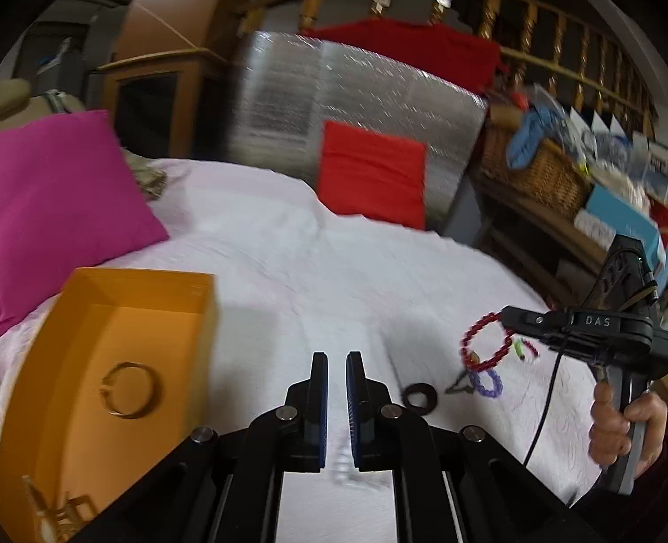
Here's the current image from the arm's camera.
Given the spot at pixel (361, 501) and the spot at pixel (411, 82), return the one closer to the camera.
Of the spot at pixel (361, 501) and the spot at pixel (411, 82), the shallower in depth is the spot at pixel (361, 501).
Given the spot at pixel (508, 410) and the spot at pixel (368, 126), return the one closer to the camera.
Of the spot at pixel (508, 410) and the spot at pixel (368, 126), the shallower in depth is the spot at pixel (508, 410).
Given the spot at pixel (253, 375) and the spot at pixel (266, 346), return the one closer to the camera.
Of the spot at pixel (253, 375) and the spot at pixel (266, 346), the shallower in depth is the spot at pixel (253, 375).
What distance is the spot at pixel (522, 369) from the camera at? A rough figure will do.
Looking through the camera, the spot at pixel (522, 369) is about 0.35 m away.
